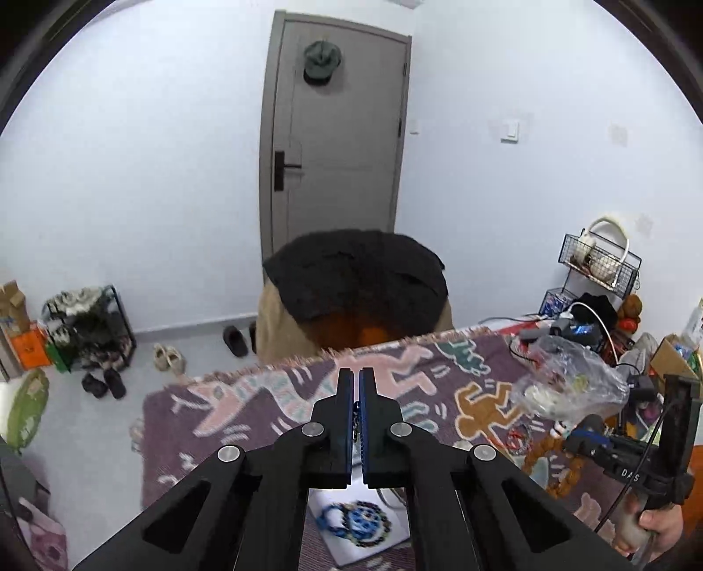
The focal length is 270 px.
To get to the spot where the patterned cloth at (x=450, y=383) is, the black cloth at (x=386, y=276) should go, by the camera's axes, 10.2 cm right, 22.6 cm down and 20.7 cm back.
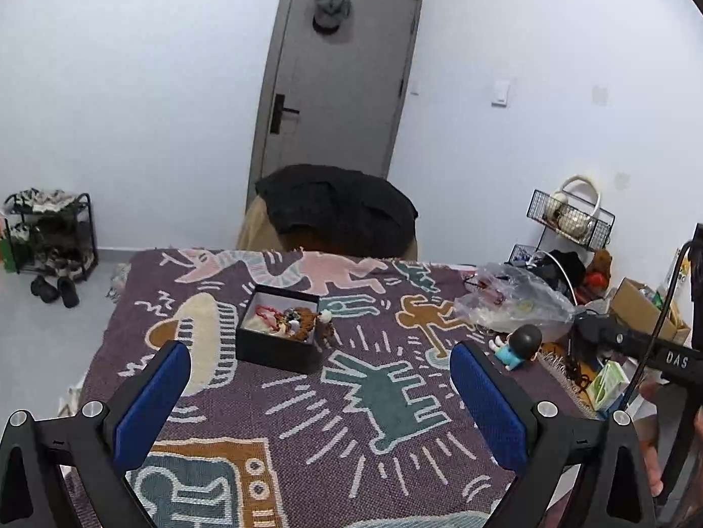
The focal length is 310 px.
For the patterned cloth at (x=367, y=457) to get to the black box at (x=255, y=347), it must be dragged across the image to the left.
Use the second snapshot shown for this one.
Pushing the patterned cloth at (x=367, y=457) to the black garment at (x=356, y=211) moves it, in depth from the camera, farther
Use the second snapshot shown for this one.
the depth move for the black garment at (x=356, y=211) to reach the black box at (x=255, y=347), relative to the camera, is closer
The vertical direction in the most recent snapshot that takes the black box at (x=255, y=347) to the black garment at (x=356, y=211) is up.
